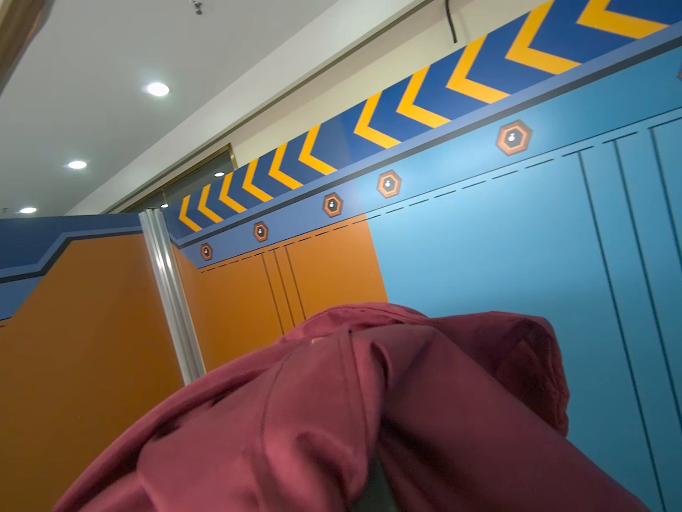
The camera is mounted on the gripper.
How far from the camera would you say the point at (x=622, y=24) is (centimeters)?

34.6 centimeters.

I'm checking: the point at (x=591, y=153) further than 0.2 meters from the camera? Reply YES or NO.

YES.

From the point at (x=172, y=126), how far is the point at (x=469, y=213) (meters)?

2.822 meters.

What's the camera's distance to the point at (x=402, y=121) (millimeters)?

483 millimeters.

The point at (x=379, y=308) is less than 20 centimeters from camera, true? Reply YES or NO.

YES.

